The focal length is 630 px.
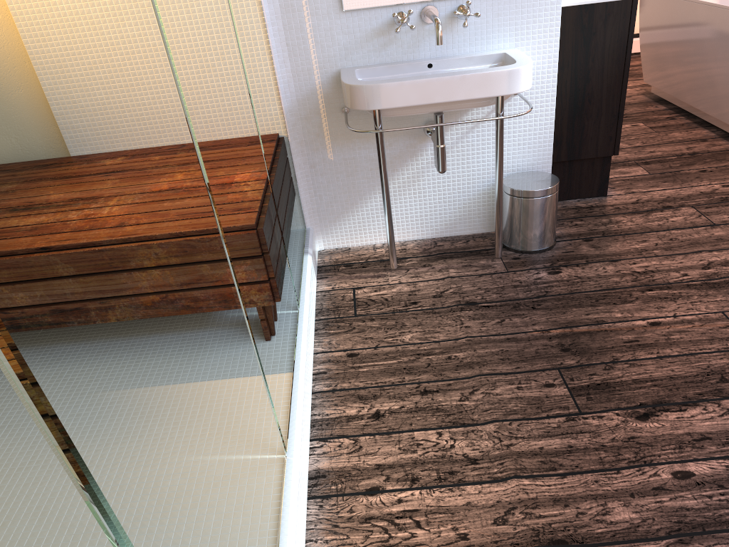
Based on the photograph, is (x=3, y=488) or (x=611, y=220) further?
(x=611, y=220)

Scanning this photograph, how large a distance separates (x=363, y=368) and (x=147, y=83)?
1305 millimetres

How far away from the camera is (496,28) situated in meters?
2.31

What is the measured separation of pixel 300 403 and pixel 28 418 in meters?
1.26

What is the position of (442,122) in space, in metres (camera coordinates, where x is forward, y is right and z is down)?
(2.20, 0.27, -0.62)

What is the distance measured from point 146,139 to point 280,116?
1.56 m

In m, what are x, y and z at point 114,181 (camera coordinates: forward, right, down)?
(0.70, -0.28, -0.13)

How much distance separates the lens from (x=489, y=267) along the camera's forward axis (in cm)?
250

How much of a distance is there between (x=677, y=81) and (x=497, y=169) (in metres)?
2.31

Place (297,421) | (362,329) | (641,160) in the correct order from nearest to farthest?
(297,421), (362,329), (641,160)

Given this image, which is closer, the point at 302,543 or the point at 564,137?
the point at 302,543

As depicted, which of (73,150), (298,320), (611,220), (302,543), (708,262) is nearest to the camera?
(73,150)

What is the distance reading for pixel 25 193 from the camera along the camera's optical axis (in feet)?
1.67

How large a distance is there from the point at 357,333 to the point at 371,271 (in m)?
0.44

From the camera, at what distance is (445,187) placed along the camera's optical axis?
104 inches

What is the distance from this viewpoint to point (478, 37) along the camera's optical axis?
2318mm

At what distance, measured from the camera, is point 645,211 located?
9.13 feet

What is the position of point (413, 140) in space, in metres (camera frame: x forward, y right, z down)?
(2.52, 0.19, -0.63)

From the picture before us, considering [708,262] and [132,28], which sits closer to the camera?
[132,28]

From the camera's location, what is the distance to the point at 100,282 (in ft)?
2.05

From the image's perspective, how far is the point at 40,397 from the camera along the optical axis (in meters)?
0.50

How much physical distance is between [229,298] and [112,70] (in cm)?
50

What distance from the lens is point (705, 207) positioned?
2760 millimetres
